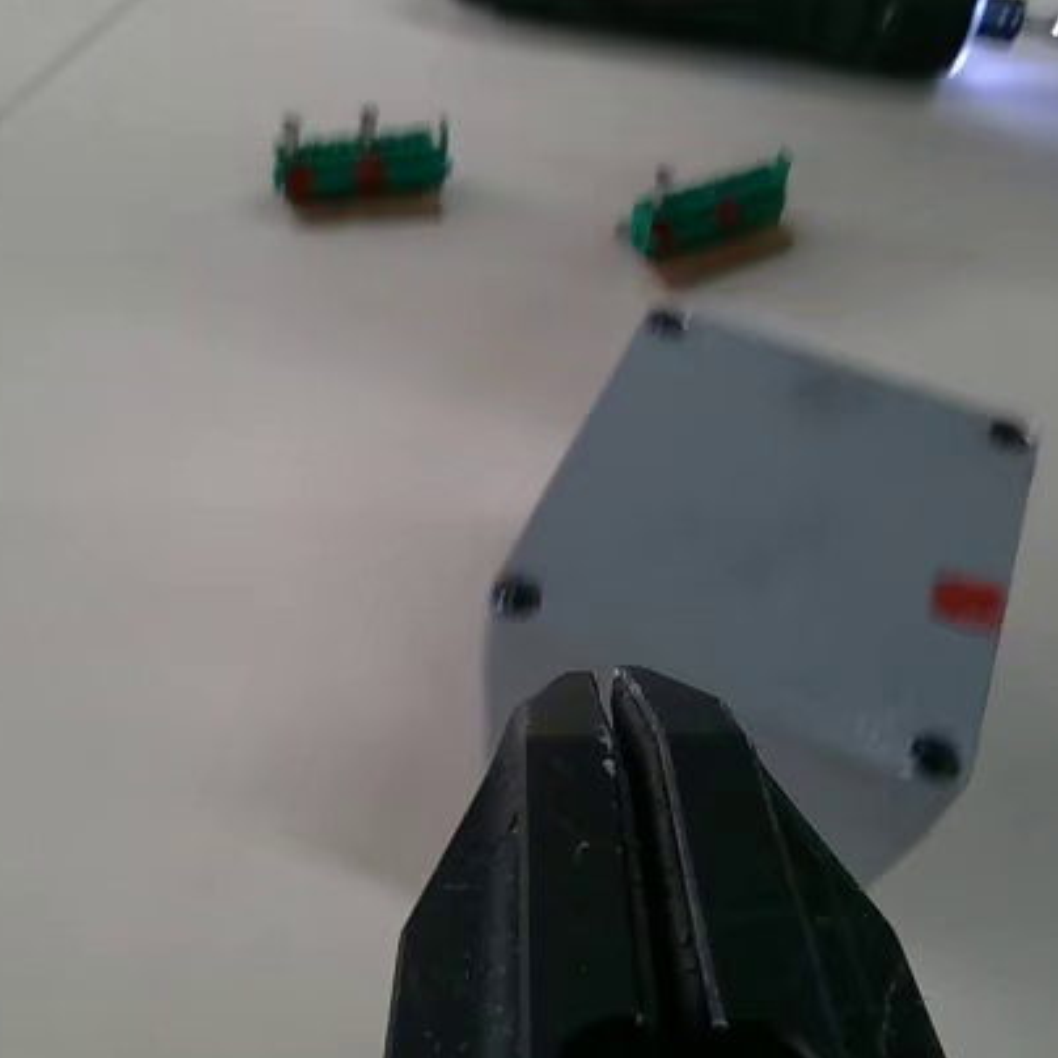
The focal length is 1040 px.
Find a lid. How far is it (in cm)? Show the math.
Location: (794, 506)
Opposite edges: (533, 513), (993, 666)
Size in pixels = √((993 - 533)² + (666 - 513)²) = 485 px
Real size ≈ 7.0 cm
Distance from the camera = focal length × real size / size in pixels = 1040 × 7.0 / 485 = 15.0 cm
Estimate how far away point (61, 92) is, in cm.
32.2
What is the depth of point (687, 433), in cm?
16.3
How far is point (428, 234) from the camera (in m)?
0.286
